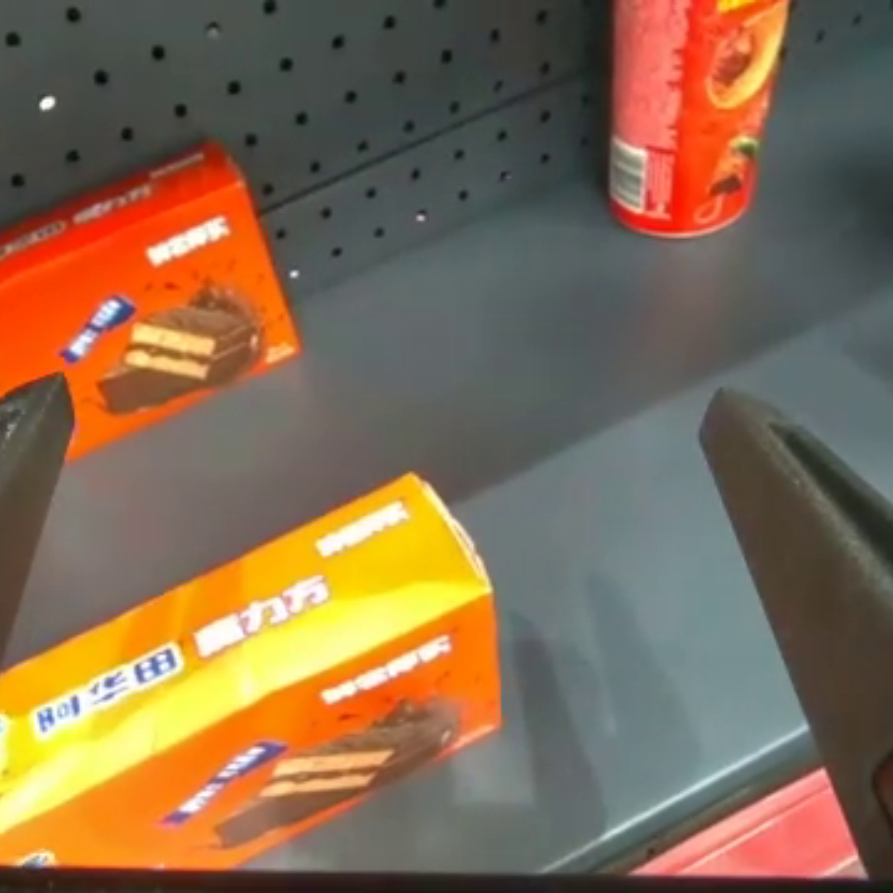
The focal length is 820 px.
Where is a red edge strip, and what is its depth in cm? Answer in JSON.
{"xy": [782, 839], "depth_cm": 24.0}
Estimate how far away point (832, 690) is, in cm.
9.2
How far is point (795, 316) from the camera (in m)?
0.357
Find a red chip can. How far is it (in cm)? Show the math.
Position in the image: (695, 45)
Endpoints: (614, 115), (765, 120)
Span in the image = √((765 - 614)² + (120 - 115)²) = 151 px
Physical span ≈ 6.4 cm
Depth = focal length × physical span / span in the image = 820 × 6.4 / 151 = 34.8 cm
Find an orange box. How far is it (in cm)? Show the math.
Position in the image: (120, 296)
Endpoints: (20, 226), (110, 439)
Span in the image = √((110 - 20)² + (439 - 226)²) = 231 px
Physical span ≈ 10.5 cm
Depth = focal length × physical span / span in the image = 820 × 10.5 / 231 = 37.3 cm
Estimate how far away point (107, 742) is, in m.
0.184
